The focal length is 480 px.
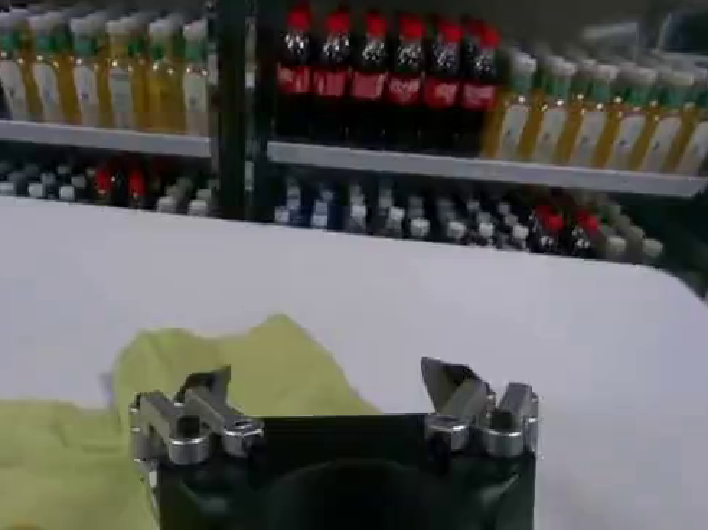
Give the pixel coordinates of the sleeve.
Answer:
(240, 360)

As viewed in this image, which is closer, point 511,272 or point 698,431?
point 698,431

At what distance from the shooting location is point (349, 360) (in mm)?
323

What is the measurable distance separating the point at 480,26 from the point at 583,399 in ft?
2.978

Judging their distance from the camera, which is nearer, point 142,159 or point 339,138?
point 339,138

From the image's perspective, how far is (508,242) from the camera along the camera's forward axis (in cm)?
108.6

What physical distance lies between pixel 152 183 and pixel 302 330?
886 millimetres

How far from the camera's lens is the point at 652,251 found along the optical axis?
1.087 metres

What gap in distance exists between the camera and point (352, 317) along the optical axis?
1.204 ft

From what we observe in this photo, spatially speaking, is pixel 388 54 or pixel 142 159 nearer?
pixel 388 54

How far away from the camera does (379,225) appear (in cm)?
106.4

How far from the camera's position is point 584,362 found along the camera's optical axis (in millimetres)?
357

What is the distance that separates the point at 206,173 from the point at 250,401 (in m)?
0.993

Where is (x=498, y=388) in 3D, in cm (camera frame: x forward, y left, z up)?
(32.0, -9.4, -8.1)

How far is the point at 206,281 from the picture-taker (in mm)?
383

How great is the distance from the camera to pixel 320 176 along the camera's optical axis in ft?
3.914

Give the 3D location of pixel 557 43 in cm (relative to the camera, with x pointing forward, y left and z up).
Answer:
(117.8, -48.2, 52.7)

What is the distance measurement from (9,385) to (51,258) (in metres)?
0.152
